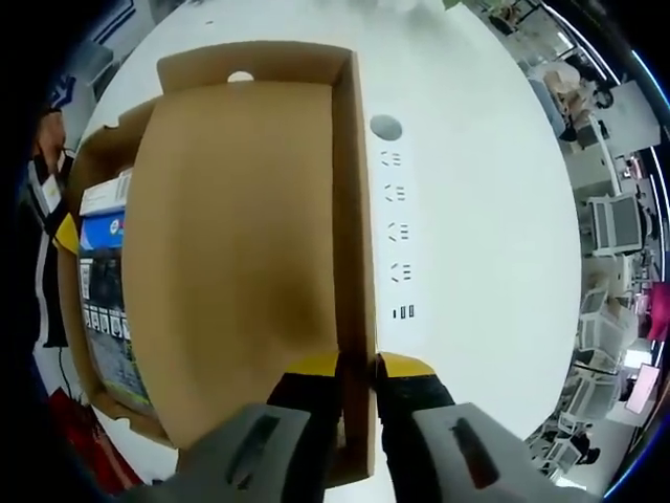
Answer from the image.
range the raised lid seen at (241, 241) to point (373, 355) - 0.109 m
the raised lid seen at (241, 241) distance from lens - 0.136 m
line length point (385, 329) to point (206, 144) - 0.242 m
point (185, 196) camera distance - 0.129 m
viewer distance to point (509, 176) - 0.277 m
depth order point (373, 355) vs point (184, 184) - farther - point (184, 184)
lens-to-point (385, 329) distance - 0.219 m
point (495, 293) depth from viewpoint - 0.255 m
